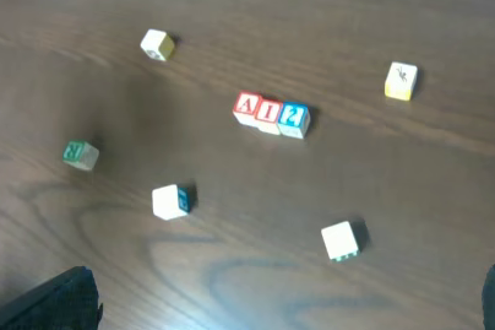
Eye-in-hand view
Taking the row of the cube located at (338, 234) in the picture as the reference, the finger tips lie below it.
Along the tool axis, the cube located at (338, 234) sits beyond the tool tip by 10.3 inches.
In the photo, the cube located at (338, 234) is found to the right of the gripper.
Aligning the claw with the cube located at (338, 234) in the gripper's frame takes 2.1 inches right and 6.9 inches down.
